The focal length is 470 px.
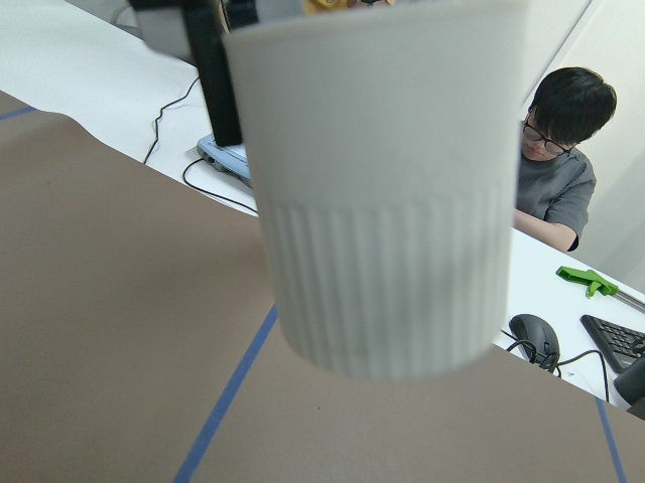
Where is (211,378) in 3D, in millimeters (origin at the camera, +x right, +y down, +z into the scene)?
(-93, 114, 383)

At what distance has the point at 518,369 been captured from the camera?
1.842 ft

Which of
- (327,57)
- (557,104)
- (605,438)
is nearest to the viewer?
(327,57)

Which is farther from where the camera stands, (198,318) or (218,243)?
(218,243)

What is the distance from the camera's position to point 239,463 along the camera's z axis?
337 mm

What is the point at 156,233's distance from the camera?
498 mm

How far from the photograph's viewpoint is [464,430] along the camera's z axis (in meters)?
0.45

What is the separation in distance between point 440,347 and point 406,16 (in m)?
0.09

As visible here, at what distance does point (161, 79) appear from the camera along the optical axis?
1.09m

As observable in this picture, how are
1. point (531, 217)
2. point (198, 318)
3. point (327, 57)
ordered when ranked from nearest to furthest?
point (327, 57)
point (198, 318)
point (531, 217)

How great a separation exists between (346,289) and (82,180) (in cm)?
48.6

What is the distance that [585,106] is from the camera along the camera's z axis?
3.851 feet

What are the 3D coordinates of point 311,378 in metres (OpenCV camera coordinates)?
(-0.011, 0.127, 0.425)

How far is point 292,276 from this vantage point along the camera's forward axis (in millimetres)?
135

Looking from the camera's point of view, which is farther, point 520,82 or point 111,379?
point 111,379

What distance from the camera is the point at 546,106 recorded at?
4.049 ft

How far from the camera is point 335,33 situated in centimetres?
9.8

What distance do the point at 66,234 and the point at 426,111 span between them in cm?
43.5

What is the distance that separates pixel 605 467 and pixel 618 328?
0.57m

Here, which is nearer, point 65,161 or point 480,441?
point 480,441

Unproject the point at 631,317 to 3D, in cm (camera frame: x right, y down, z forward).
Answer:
(70.7, 17.9, 106.8)

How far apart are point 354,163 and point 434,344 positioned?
58 millimetres

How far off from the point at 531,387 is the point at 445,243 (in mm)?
502
